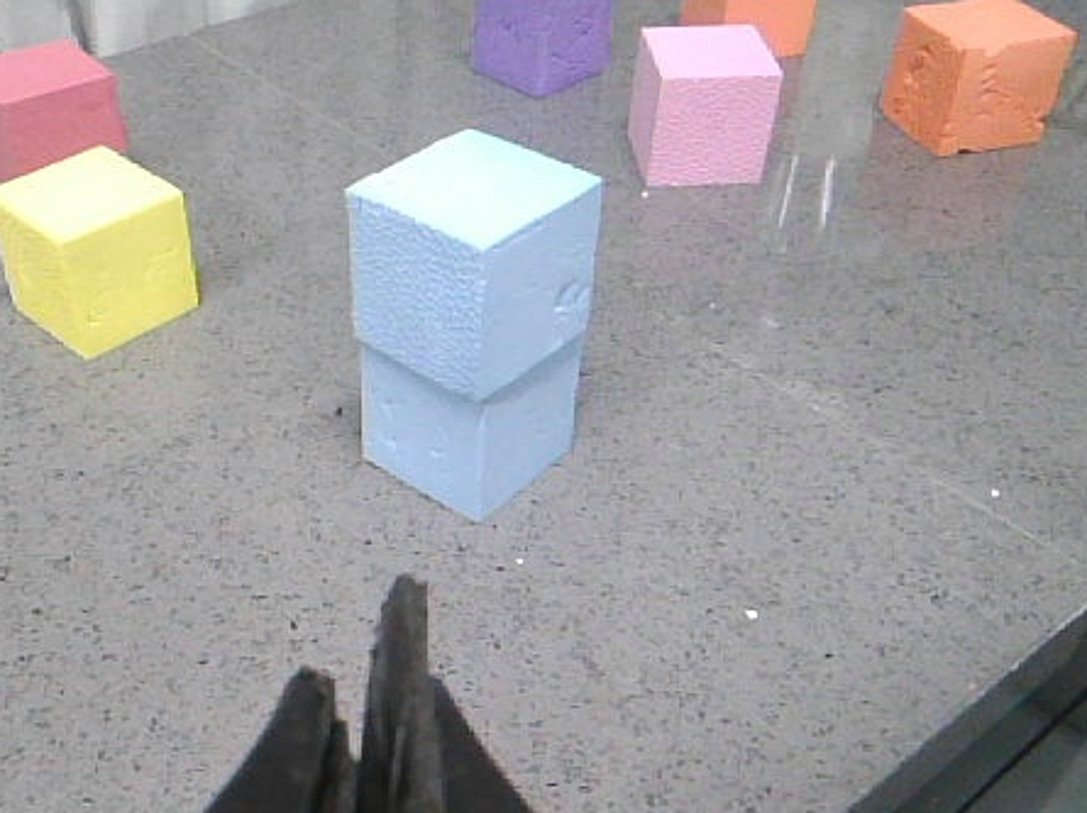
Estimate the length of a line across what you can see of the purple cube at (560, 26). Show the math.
Real span ≈ 8.0 cm
Edge pixels: (474, 21), (608, 30)
Span in the image = sqrt((608 - 474)^2 + (30 - 21)^2) = 134 px
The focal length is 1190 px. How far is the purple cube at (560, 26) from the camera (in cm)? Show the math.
Distance from the camera = focal length * real span / span in the image = 1190 * 8.0 / 134 = 71.0 cm
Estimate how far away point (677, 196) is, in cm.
62.0
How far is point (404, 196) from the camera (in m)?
0.383
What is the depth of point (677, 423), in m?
0.485
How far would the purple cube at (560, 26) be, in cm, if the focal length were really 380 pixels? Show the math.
Distance from the camera = focal length * real span / span in the image = 380 * 8.0 / 134 = 22.7 cm
